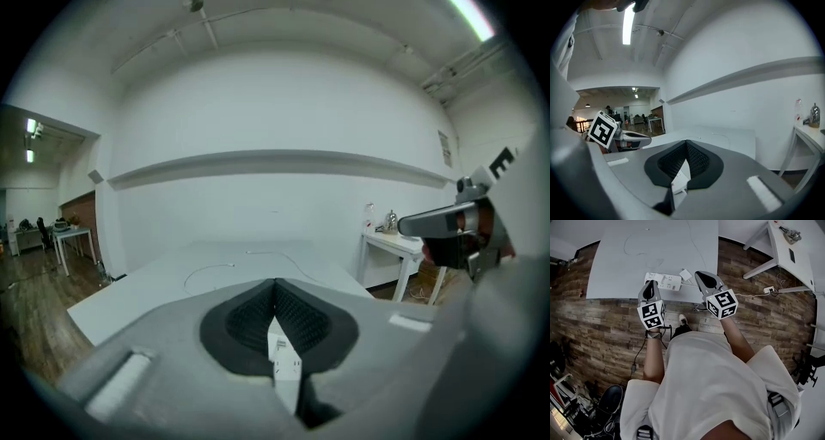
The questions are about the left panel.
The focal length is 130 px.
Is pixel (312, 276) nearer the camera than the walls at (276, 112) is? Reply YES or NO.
YES
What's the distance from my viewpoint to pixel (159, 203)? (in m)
1.194 meters
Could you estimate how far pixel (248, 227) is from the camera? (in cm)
116.5 centimeters
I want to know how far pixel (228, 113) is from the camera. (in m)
0.950 meters
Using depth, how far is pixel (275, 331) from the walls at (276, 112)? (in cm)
136.8 centimeters
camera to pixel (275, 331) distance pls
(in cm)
25.5 centimeters
